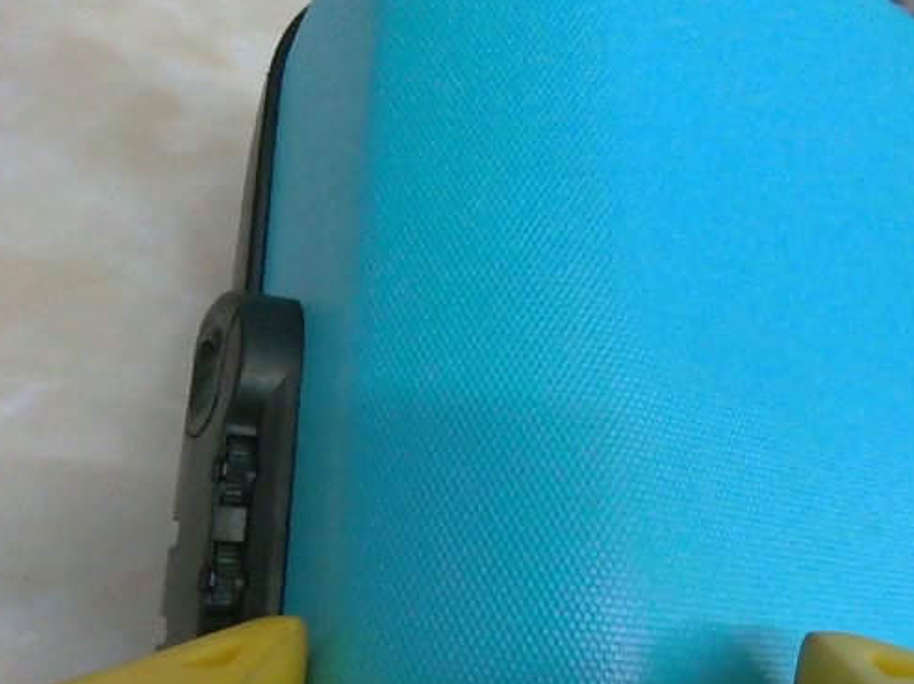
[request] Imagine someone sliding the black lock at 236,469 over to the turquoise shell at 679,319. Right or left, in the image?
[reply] right
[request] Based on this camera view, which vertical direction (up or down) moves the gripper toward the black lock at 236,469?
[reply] up
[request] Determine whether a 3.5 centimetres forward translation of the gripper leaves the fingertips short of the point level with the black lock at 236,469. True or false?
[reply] false
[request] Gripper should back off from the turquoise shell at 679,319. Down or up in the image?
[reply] down
